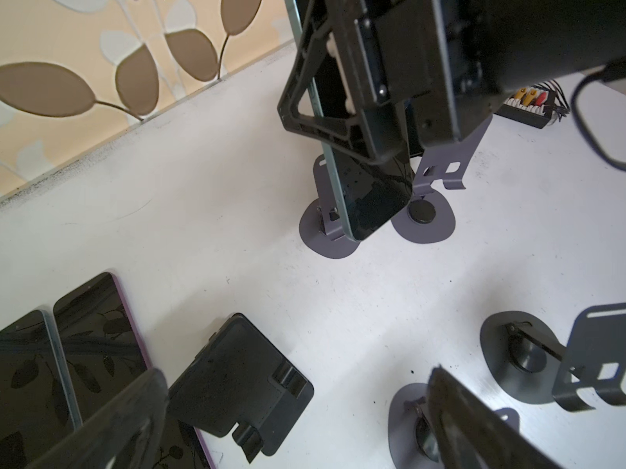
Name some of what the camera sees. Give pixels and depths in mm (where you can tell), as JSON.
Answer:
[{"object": "black holder", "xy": [244, 377], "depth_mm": 192}, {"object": "connector board", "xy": [532, 101], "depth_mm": 425}, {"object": "black phone", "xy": [369, 194], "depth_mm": 189}, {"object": "grey phone stand", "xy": [329, 239]}]

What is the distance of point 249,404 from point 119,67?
1.541 feet

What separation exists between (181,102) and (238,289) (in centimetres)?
35.0

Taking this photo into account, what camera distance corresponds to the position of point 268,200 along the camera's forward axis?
0.36m

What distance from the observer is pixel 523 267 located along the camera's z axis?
12.83 inches

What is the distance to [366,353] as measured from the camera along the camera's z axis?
0.924 feet

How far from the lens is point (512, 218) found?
0.35 metres

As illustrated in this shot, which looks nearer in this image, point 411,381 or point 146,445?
point 146,445

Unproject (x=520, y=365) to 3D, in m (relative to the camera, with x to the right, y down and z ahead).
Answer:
(0.206, 0.122, 0.275)

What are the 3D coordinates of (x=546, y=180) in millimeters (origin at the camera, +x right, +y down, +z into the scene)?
(320, -70, 380)

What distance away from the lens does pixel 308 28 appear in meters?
0.12

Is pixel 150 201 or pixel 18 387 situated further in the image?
pixel 150 201

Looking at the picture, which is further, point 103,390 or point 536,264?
point 536,264

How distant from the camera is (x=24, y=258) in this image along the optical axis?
0.32 meters

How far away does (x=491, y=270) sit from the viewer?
1.061 ft

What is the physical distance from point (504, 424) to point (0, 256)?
0.52m

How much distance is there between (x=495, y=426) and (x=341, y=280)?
24.5 centimetres

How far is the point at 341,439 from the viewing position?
0.25 metres
